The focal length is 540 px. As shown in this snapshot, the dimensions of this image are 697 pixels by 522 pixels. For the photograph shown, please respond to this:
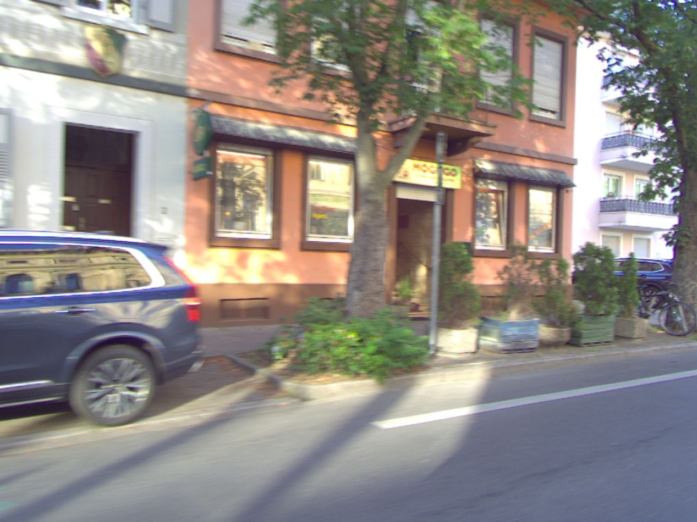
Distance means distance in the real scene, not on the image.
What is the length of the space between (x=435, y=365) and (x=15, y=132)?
24.0 ft

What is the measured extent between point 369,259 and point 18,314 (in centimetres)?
455

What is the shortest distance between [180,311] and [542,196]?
13111 mm

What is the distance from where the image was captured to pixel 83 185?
34.5 ft

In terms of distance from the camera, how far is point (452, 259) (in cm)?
856

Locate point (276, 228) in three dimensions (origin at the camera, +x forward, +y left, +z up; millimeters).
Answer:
(10737, 1442, 622)

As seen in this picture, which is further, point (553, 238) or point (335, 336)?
point (553, 238)

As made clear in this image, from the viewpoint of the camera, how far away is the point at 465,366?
8.15m

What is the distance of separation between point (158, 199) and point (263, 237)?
2245 millimetres

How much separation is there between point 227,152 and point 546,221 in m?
9.59

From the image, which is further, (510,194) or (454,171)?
(510,194)

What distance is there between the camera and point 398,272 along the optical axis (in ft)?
48.1

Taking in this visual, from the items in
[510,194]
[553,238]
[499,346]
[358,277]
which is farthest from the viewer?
[553,238]

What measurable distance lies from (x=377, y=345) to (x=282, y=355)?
145cm

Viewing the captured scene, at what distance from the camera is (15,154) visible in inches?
318

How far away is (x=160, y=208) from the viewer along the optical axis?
30.9 feet

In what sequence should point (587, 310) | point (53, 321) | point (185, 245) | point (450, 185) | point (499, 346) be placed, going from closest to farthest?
point (53, 321)
point (499, 346)
point (185, 245)
point (587, 310)
point (450, 185)

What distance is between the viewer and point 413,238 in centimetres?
1418

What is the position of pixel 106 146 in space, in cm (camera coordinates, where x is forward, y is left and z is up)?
(1333, 621, 281)

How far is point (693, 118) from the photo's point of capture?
10.7 meters

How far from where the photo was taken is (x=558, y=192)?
51.9ft

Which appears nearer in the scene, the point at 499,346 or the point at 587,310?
the point at 499,346

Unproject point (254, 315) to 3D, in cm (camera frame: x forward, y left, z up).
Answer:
(1062, 188, -105)
